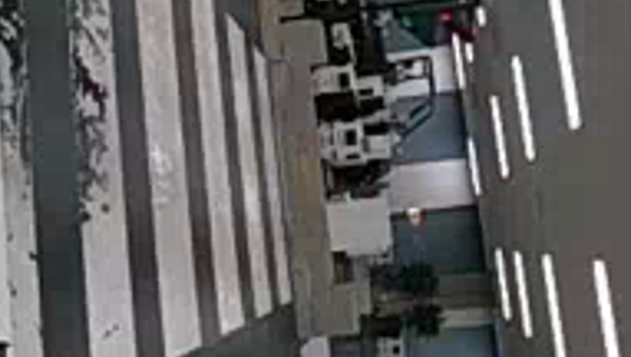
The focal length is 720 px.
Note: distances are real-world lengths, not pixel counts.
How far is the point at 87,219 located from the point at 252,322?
246.2 centimetres

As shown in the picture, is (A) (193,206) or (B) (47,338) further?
(A) (193,206)

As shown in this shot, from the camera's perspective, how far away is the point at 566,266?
756.7cm

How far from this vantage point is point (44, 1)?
2414 millimetres

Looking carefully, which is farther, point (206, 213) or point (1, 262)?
point (206, 213)

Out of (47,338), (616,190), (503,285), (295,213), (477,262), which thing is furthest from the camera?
(477,262)

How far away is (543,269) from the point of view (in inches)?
347.61

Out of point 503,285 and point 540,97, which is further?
point 503,285

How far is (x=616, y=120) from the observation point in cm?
536.4

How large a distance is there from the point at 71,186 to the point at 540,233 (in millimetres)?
7320

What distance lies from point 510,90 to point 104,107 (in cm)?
752.5

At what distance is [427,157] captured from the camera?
15.03m

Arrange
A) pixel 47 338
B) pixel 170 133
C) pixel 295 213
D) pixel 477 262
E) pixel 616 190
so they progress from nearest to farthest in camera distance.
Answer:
pixel 47 338 < pixel 170 133 < pixel 616 190 < pixel 295 213 < pixel 477 262

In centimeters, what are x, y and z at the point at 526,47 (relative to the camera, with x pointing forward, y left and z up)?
(810.9, -233.2, 145.9)

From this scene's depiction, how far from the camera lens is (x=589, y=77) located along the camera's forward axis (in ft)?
19.24

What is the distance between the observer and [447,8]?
6.63m

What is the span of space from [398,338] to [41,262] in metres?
13.49

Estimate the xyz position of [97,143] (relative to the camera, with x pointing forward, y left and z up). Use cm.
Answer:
(272.5, 84.7, 13.5)

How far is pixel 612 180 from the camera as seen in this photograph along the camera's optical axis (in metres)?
5.62

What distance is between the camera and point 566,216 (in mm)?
7291

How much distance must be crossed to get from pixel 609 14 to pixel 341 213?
4349 millimetres

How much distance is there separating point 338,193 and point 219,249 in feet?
18.30

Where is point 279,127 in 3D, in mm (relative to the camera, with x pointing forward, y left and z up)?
(6965, 366, 502)
